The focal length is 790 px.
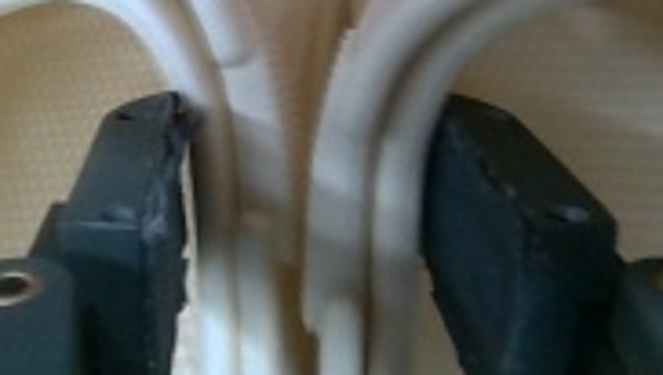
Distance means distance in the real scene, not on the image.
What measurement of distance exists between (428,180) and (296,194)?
19 millimetres

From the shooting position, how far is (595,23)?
137 millimetres

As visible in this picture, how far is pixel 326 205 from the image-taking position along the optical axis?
0.320 feet

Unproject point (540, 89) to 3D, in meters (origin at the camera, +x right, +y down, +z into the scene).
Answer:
(0.035, -0.017, 0.140)

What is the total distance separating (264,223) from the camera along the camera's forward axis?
107 millimetres

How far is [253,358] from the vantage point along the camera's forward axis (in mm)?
108

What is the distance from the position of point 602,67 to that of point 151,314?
9.3 centimetres

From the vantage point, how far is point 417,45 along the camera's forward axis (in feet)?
0.302

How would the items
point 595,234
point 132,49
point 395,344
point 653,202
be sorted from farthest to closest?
point 132,49 → point 653,202 → point 395,344 → point 595,234

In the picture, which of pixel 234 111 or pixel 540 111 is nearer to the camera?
pixel 234 111

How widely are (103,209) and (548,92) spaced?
89 millimetres

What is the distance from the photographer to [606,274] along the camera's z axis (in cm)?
7.7

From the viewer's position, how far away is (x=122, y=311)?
7.4 centimetres

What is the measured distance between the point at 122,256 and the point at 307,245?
3.4cm

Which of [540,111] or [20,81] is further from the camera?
[20,81]

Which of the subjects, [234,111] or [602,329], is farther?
[234,111]

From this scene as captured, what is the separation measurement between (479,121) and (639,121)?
0.052 metres

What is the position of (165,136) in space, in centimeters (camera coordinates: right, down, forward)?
(-1.9, -0.6, 9.1)

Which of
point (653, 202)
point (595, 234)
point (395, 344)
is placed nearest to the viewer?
point (595, 234)

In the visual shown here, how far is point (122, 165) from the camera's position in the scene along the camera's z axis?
3.27 inches

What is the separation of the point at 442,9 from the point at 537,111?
5.5 centimetres

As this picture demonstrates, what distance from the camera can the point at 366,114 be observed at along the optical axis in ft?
0.308

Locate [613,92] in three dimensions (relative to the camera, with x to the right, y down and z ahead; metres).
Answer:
(0.046, -0.016, 0.136)
